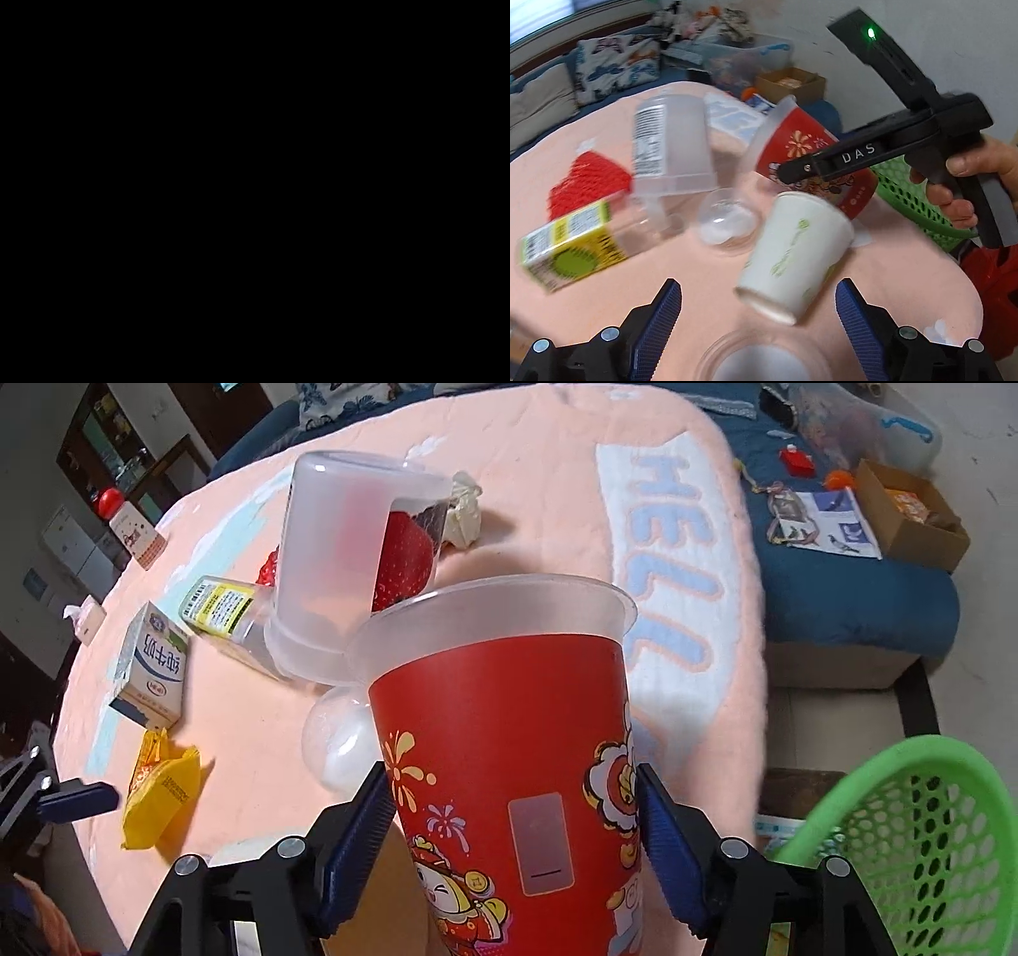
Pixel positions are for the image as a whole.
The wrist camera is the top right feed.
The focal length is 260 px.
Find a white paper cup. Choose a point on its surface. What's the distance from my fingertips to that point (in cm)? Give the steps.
Where the fingertips would meet: at (755, 283), depth ≈ 13.1 cm
White paper cup: at (795, 253), depth ≈ 17.0 cm
Forward = object depth - fingertip depth = 17.0 - 13.1 = 3.9 cm
Right of the fingertips ≈ 2.7 cm
Down from the fingertips ≈ -0.9 cm
Straight-line distance = √(forward² + right² + down²) = √(3.9² + 2.7² + (-0.9)²) = 4.8 cm
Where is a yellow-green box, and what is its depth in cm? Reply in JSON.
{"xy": [568, 249], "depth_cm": 17.9}
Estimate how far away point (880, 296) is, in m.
0.20
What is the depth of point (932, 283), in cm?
20.9
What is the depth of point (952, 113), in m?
0.11
